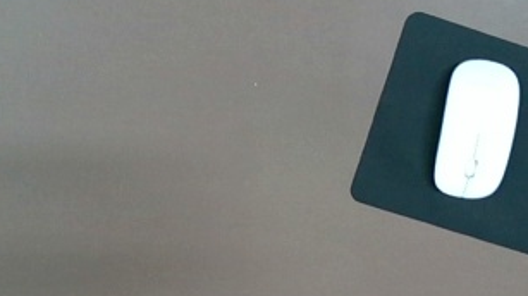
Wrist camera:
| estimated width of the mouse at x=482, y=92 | 5.7 centimetres. |
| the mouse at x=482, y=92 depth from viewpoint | 52.5 centimetres. |
